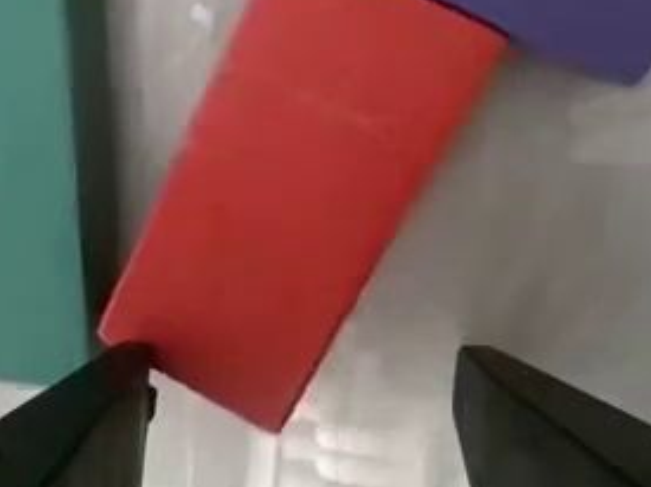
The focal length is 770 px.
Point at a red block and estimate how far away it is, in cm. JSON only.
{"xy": [356, 69], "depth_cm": 9.1}
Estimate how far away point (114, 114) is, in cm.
11.9
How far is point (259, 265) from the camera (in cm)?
10.0
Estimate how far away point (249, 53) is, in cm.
9.4
